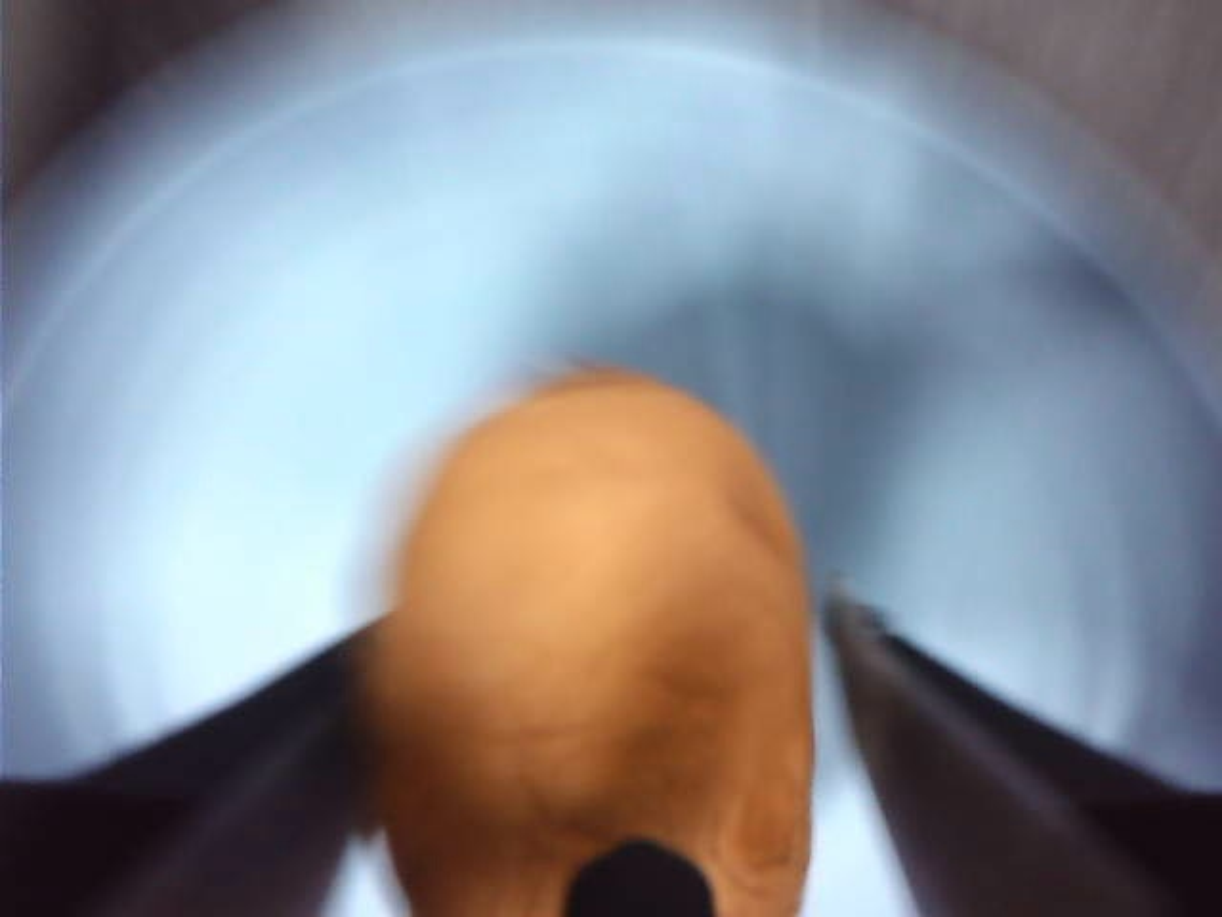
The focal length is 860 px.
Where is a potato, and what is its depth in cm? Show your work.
Location: (592, 535)
Endpoints: (369, 642), (810, 642)
Size in the image = 810 − 369 = 441 px
Real size ≈ 5.1 cm
Depth = focal length × real size / size in the image = 860 × 5.1 / 441 = 9.9 cm
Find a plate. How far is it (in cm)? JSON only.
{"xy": [230, 287], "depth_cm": 12.8}
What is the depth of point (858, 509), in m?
0.133
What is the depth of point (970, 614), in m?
0.133
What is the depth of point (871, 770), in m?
0.114
